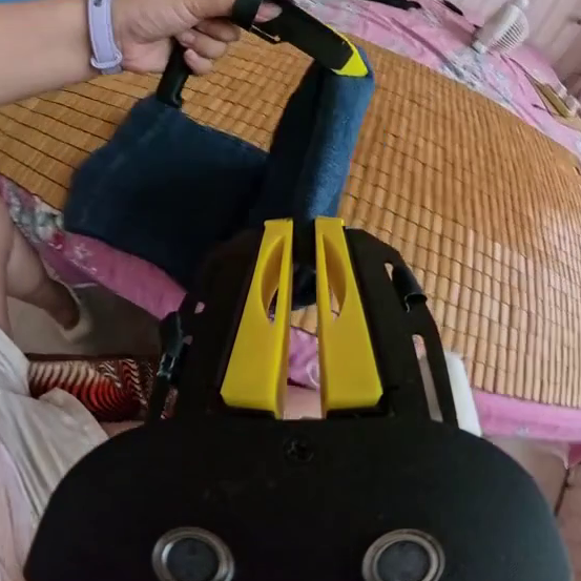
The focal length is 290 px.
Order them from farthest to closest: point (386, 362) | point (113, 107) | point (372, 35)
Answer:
point (372, 35) → point (113, 107) → point (386, 362)

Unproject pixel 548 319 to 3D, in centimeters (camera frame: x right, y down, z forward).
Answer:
(53.7, 9.6, 48.3)

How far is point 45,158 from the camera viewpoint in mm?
422

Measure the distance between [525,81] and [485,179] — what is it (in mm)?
884

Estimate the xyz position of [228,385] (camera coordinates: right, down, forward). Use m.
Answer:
(-0.014, 0.022, 0.068)

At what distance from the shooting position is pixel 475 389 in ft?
1.397

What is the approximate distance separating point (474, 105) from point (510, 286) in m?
0.583

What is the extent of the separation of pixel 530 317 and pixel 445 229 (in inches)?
10.12

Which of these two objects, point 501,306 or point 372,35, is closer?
point 501,306

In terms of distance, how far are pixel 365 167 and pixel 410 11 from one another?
1075mm

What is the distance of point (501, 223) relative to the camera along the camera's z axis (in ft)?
1.762

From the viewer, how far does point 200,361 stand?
0.071 meters

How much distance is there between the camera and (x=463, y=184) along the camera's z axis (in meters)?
0.553

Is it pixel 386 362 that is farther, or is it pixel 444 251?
pixel 444 251

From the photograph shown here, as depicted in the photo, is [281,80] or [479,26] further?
[479,26]

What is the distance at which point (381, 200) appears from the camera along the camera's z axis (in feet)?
1.668

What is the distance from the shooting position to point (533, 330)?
0.471 m

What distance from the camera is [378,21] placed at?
746mm

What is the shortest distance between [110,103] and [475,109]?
0.983 m

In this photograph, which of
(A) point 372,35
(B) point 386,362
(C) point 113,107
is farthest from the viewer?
(A) point 372,35

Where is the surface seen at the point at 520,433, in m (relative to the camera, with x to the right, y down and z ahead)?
(0.432, 0.308, 0.445)

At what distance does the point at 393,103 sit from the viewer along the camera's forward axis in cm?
60.1

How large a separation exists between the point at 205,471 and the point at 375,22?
124.3 cm
